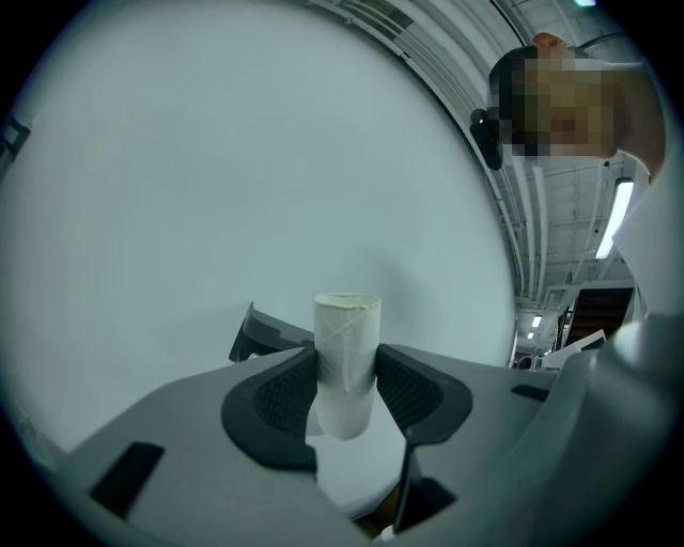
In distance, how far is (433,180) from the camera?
0.513m

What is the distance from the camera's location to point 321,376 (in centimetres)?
9.2

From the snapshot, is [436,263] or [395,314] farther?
[436,263]

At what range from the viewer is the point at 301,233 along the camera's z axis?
0.870 feet

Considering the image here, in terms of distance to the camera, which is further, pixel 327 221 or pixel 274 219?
pixel 327 221

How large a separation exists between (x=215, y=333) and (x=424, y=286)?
49.5 cm

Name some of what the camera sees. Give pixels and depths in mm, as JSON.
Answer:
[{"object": "tube", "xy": [347, 359], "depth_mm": 86}, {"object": "holder", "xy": [266, 332], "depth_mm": 150}]

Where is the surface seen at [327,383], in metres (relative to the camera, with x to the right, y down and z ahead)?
(-0.010, 0.070, 0.090)

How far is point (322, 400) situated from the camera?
0.092 meters

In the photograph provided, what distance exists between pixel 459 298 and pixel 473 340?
0.397m

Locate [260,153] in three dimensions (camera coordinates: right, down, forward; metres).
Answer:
(-0.145, -0.208, 0.227)

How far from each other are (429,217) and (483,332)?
951 millimetres

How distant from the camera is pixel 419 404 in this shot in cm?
5.5

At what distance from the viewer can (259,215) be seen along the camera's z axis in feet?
0.753

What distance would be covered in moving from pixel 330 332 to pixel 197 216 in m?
0.255

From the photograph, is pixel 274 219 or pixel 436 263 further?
pixel 436 263

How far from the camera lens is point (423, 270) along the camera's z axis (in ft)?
1.443

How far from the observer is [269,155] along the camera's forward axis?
0.771 ft
